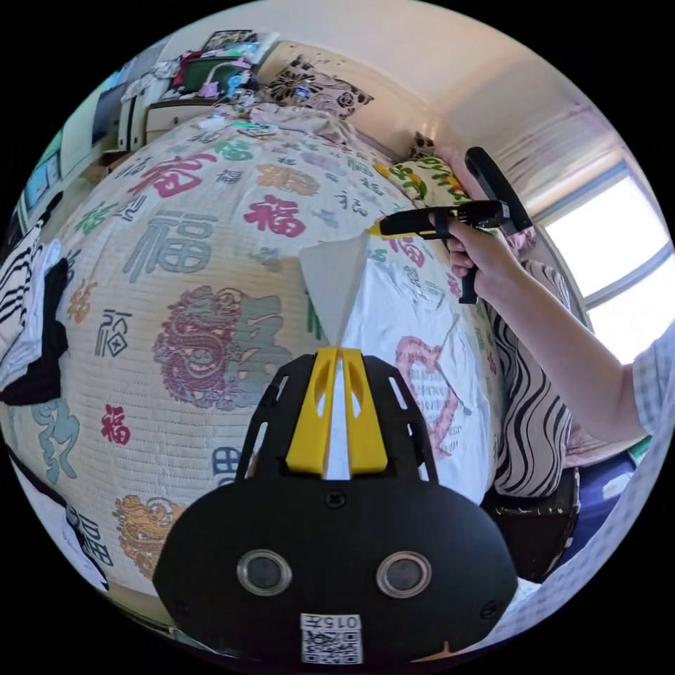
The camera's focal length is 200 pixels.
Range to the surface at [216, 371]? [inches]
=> about 8 in
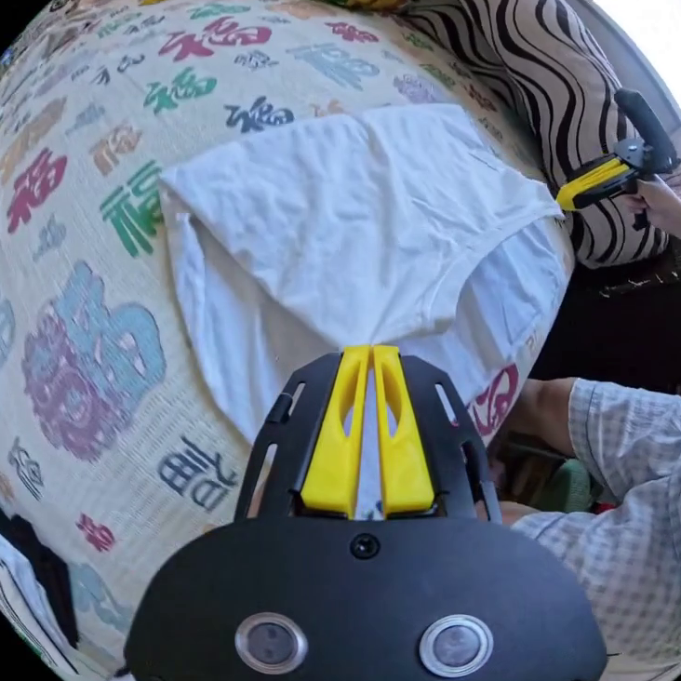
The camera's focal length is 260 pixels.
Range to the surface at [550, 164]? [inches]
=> about 15 in
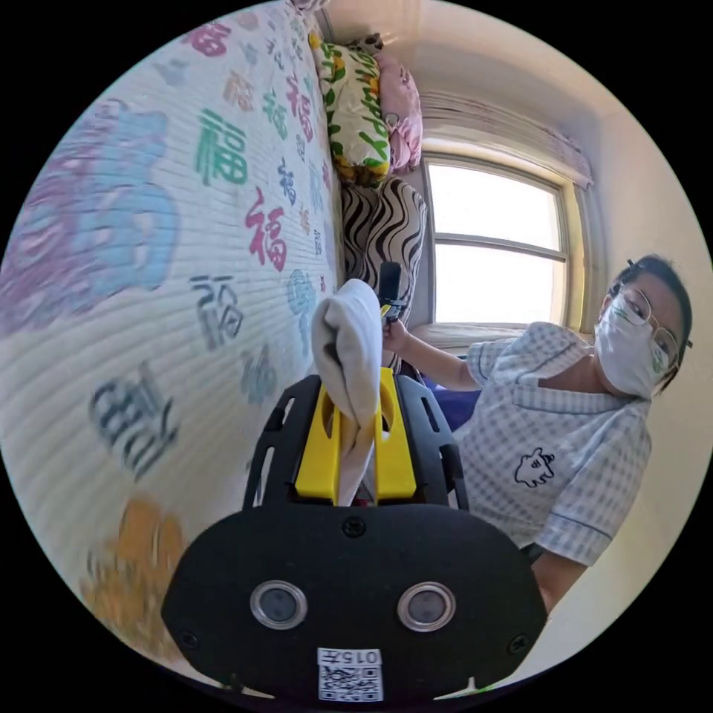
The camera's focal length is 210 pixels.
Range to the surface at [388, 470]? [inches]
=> about 3 in
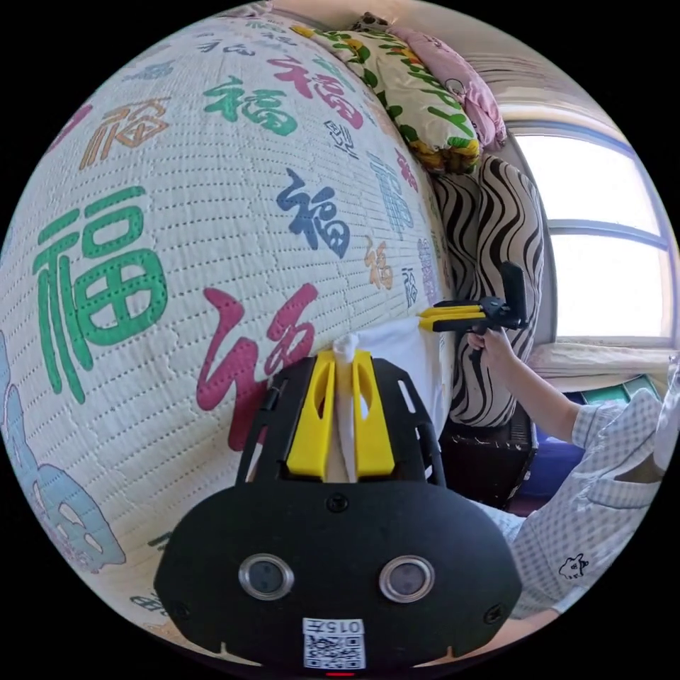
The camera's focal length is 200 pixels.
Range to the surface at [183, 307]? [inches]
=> about 3 in
